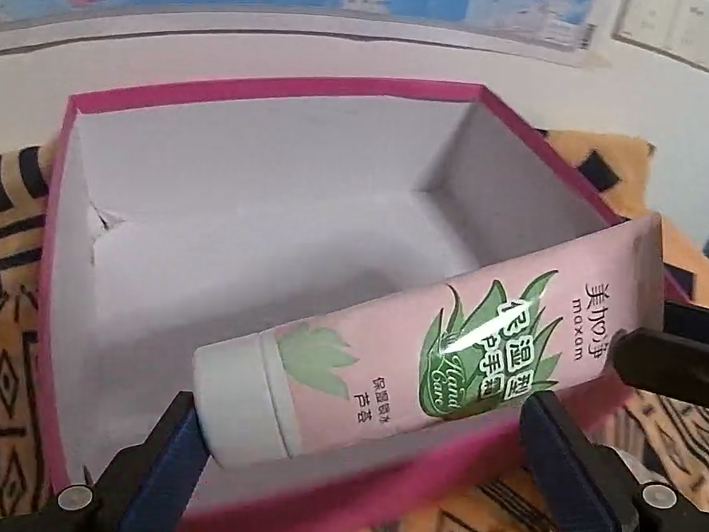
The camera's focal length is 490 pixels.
how far away is the pink box from the camera in this shot
[a] 0.07 metres
[b] 0.13 metres
[c] 0.04 metres
[d] 0.02 metres
Answer:
[b] 0.13 metres
0.06 metres of clearance, enough for the pink tube?
[a] No
[b] Yes
Answer:
[b] Yes
Tell me the distance from the viewpoint to the pink tube.
[a] 0.08 metres
[b] 0.11 metres
Answer:
[b] 0.11 metres
